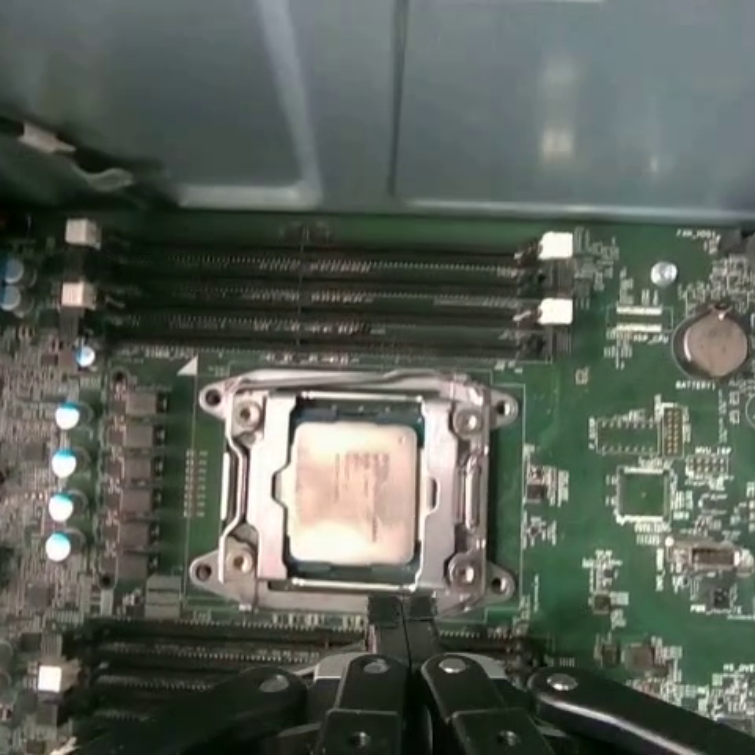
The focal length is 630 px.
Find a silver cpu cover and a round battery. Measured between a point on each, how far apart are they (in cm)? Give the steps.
Silver cpu cover: pixel (458, 489), depth ≈ 19.4 cm
Round battery: pixel (711, 338), depth ≈ 19.6 cm
Difference in the image plane ≈ 9.4 cm
Depth difference = 19.6 - 19.4 = 0.2 cm
Total distance = sqrt(difference in the image plane^2 + depth difference^2) = sqrt(9.4^2 + 0.2^2) = 9.4 cm
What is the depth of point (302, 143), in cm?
16.6
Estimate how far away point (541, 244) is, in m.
0.192
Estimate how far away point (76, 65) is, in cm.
13.7
